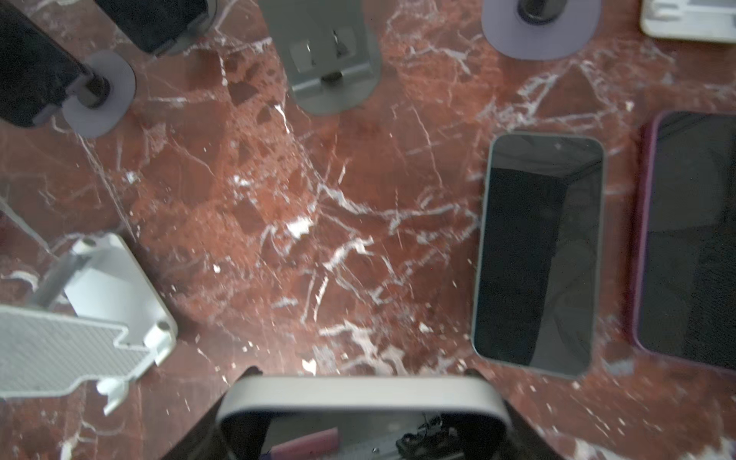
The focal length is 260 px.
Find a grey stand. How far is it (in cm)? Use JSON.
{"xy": [326, 43], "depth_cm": 16.8}
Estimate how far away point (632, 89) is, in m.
0.183
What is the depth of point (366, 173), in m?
0.206
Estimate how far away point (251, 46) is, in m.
0.239
